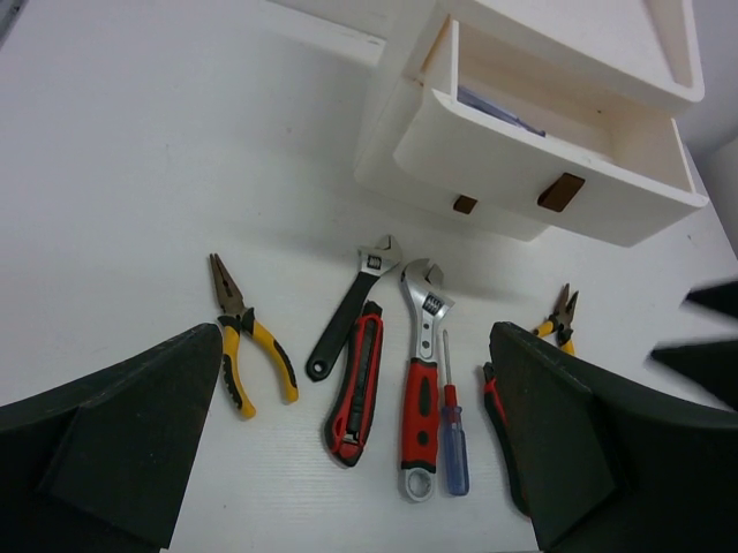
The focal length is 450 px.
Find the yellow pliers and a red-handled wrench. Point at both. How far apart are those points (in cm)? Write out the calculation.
Yellow pliers: at (239, 319), depth ~ 41.3 cm
Red-handled wrench: at (429, 304), depth ~ 49.2 cm
Gap across the image ~ 18.5 cm
Depth gap = 49.2 - 41.3 = 7.9 cm
Straight-line distance = sqrt(gap across the image**2 + depth gap**2) = sqrt(18.5**2 + 7.9**2) = 20.1 cm
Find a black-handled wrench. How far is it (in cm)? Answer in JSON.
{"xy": [381, 258], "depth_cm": 49.8}
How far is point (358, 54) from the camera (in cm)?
65.4
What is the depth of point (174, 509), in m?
0.12
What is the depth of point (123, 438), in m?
0.09
